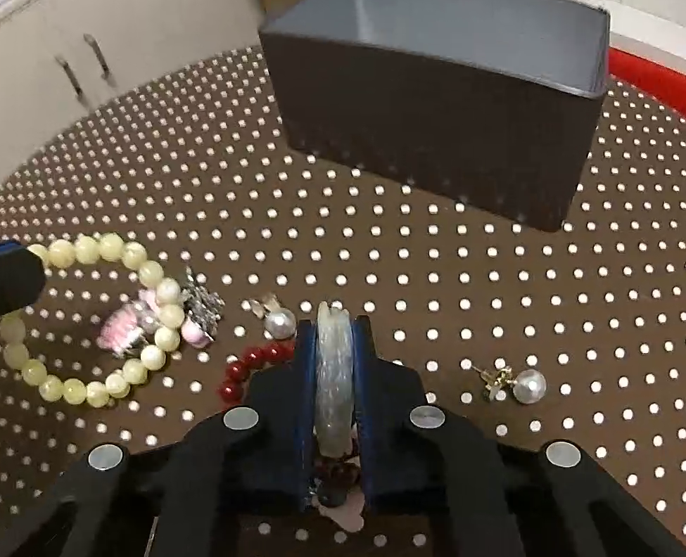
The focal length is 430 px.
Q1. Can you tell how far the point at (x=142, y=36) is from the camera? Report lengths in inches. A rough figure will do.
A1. 29 inches

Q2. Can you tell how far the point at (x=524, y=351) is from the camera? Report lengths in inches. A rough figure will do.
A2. 6 inches

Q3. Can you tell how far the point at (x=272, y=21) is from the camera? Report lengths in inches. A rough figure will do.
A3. 7 inches

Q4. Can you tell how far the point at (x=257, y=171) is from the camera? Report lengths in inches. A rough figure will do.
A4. 8 inches

